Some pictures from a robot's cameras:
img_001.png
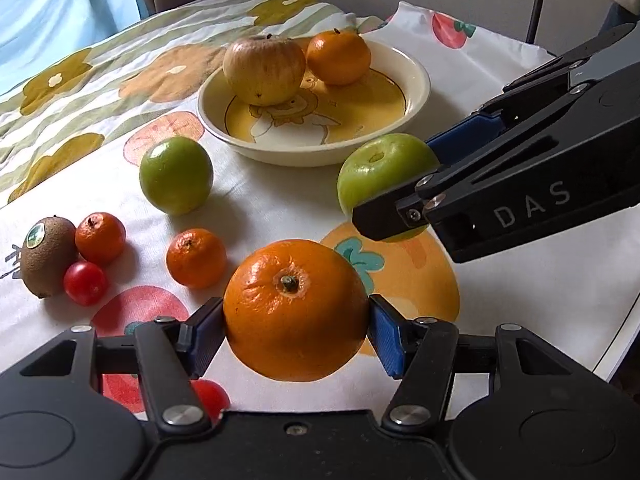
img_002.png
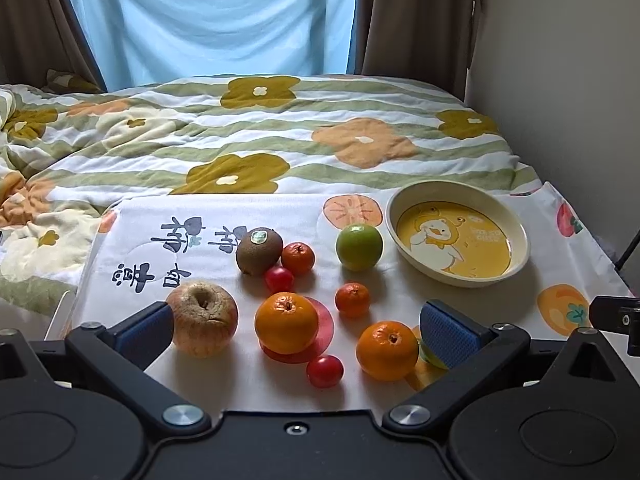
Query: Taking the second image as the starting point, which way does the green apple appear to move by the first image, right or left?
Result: left
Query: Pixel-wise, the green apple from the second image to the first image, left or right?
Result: left
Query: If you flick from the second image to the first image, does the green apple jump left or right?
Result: left
